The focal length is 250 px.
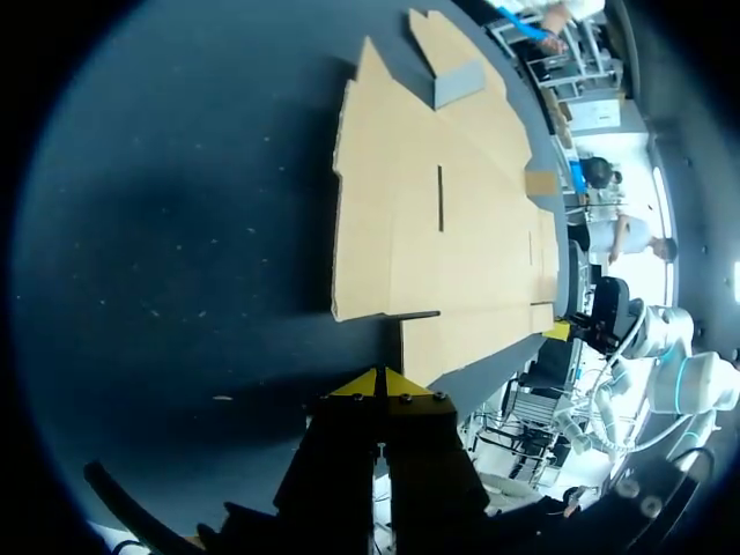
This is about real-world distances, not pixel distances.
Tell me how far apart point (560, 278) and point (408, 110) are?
1.718ft

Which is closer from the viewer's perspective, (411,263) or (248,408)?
(248,408)

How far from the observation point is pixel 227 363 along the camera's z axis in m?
0.07

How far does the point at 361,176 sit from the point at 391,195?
1.08 inches

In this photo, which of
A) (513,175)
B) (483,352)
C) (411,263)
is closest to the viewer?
(411,263)

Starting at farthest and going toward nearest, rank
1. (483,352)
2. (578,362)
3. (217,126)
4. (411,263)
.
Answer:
(578,362)
(483,352)
(411,263)
(217,126)

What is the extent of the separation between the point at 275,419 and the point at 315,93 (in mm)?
141

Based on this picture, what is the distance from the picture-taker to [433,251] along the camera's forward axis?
0.445ft

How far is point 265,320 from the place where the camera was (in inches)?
3.08

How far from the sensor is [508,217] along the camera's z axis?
0.703ft

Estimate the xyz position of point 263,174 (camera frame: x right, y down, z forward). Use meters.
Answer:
(-0.042, -0.040, 0.074)

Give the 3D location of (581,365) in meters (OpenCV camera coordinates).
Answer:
(3.027, 1.212, 2.595)

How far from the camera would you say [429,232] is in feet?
0.44

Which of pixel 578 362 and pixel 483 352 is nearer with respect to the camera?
pixel 483 352

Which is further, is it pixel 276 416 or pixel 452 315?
pixel 452 315

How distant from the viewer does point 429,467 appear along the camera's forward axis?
5.3 cm

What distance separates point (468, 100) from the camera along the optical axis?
177 millimetres

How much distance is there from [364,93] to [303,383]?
0.12 meters

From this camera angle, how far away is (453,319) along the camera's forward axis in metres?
0.15

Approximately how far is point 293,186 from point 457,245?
109 millimetres

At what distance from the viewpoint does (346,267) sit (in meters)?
0.08

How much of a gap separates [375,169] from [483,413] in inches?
74.02

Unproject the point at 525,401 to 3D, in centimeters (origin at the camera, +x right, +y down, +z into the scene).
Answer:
(111.3, 89.1, 147.3)
